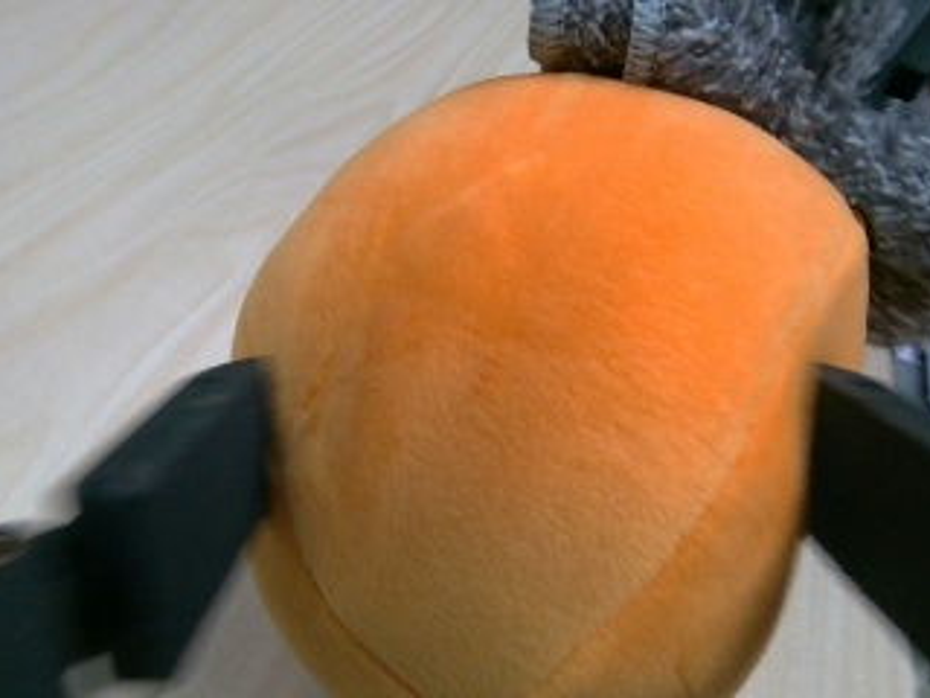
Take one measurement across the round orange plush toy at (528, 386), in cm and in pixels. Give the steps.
True size ≈ 6.8 cm
Endpoints: (274, 386), (812, 386)
Size in the image = 812 - 274 = 538 px
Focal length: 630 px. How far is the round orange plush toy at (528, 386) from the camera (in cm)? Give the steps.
Distance = focal length × true size / size in the image = 630 × 6.8 / 538 = 8.0 cm
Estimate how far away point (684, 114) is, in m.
0.09
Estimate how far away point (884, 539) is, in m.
0.07
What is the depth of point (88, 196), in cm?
21.9
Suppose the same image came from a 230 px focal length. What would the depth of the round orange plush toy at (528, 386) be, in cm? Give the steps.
Distance = focal length × true size / size in the image = 230 × 6.8 / 538 = 2.9 cm
